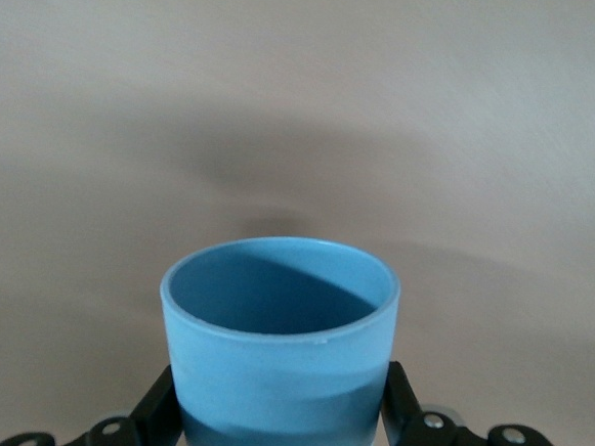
Q1. please estimate depth for pixel (x=494, y=336)
A) 2 in
B) 3 in
C) 9 in
D) 5 in
A1. C) 9 in

Q2. is the camera less than 10 in away from pixel (x=210, y=370)
A) No
B) Yes
A2. B) Yes

Q3. So how far away from us is pixel (x=57, y=221) in this picture?
A) 1 in
B) 11 in
C) 5 in
D) 2 in
A3. B) 11 in

Q4. How far is pixel (x=494, y=336) to pixel (x=210, y=370)?
A) 8 in
B) 15 in
A4. A) 8 in

Q5. How far back from the lens is pixel (x=283, y=84)?
A) 29 in
B) 9 in
C) 16 in
A5. B) 9 in

Q6. Distance from pixel (x=57, y=221) to pixel (x=330, y=9)?
A) 9 in
B) 15 in
C) 5 in
D) 3 in
A6. A) 9 in

Q7. Which of these is closer to the viewer: pixel (x=92, y=105) or pixel (x=330, y=9)?
A) pixel (x=92, y=105)
B) pixel (x=330, y=9)
A7. B) pixel (x=330, y=9)

